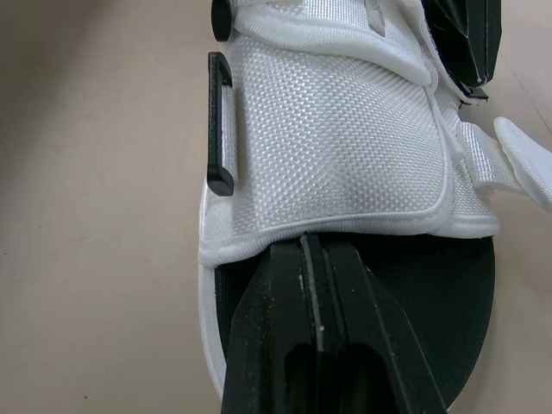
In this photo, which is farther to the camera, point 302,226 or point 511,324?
point 511,324

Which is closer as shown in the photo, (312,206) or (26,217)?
(312,206)

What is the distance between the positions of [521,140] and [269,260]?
0.339 ft

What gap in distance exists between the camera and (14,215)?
121 mm

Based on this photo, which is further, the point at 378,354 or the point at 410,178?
the point at 410,178

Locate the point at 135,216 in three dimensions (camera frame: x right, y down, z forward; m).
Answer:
(-0.054, 0.003, 0.128)

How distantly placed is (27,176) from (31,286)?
0.044 m

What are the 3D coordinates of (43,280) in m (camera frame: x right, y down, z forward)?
(-0.080, 0.025, 0.114)

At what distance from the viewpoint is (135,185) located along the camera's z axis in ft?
0.439

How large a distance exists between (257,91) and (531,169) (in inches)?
3.62

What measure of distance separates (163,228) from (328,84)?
0.259ft

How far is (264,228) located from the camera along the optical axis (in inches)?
3.17

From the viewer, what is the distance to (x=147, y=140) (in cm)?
14.3

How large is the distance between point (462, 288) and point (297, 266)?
0.078m

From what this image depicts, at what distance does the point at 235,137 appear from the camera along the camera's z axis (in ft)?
0.300

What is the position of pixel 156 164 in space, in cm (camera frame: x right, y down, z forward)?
(-5.0, -1.8, 13.9)

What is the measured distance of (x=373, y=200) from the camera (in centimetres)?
8.5

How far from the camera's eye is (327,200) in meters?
0.082

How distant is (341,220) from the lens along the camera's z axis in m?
0.082

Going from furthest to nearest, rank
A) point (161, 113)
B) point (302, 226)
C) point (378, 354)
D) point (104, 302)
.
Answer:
point (161, 113)
point (104, 302)
point (302, 226)
point (378, 354)

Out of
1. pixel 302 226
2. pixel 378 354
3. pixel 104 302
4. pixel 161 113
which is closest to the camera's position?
pixel 378 354

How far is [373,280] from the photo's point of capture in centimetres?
6.9

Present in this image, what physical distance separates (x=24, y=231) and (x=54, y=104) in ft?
0.190
